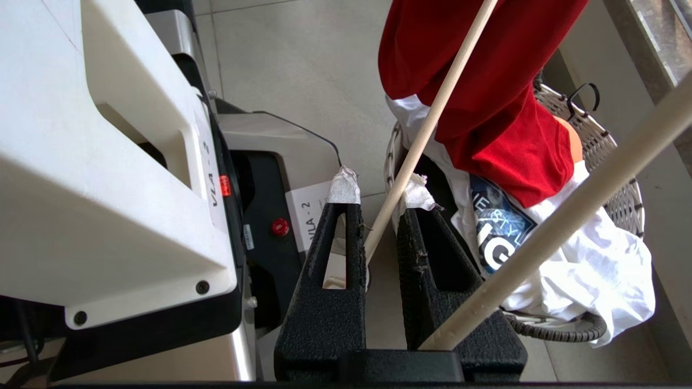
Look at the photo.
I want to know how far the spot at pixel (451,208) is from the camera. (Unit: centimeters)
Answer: Depth: 50.9 cm.
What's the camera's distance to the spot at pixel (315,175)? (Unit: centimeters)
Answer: Depth: 59.0 cm.
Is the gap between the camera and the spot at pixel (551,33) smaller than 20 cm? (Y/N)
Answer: N.
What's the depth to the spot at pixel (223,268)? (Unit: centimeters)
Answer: 27.9 cm from the camera.
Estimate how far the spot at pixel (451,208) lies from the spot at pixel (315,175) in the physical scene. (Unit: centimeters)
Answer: Close to 22.5 cm.
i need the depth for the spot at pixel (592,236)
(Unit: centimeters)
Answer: 46.3 cm, roughly.
